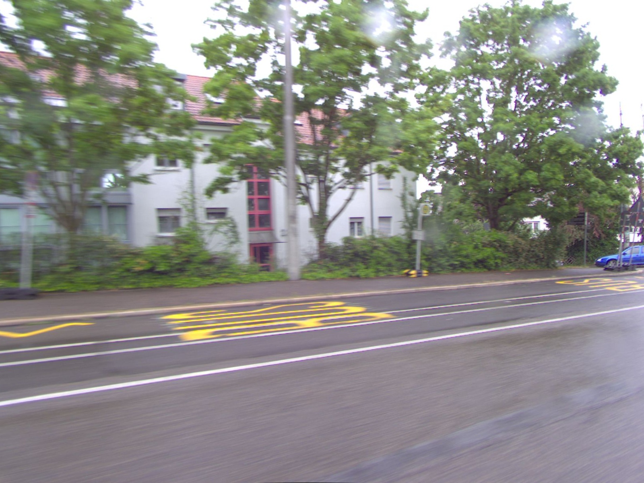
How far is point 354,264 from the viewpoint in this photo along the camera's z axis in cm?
1346

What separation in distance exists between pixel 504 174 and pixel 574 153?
2637 millimetres

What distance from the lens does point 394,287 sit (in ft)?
36.5

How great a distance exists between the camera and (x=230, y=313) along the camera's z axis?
7543 mm

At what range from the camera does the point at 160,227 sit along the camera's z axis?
657 inches

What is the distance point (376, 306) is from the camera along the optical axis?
858 centimetres

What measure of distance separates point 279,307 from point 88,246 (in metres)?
5.64

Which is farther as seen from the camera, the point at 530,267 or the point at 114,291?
the point at 530,267

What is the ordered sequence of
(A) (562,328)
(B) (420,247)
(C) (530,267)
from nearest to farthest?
(A) (562,328)
(B) (420,247)
(C) (530,267)

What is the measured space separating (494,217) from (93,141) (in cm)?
1767

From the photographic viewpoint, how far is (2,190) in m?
11.6

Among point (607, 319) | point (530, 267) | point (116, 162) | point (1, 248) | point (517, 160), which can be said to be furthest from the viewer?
point (517, 160)

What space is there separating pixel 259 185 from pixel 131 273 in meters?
14.3

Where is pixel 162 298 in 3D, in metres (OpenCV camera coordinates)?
(-3.46, 1.17, 8.45)

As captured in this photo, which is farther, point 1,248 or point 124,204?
point 124,204

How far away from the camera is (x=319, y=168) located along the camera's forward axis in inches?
519

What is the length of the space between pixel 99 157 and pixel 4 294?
4110 millimetres

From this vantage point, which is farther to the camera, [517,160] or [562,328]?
[517,160]

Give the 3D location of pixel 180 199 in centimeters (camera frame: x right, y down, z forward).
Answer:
(-605, -175, 1680)

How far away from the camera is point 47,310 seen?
7162 mm

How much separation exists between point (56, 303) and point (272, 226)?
40.7 ft

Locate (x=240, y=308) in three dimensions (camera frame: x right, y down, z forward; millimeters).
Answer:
(-1721, 1342, 8267)

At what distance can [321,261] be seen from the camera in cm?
1300
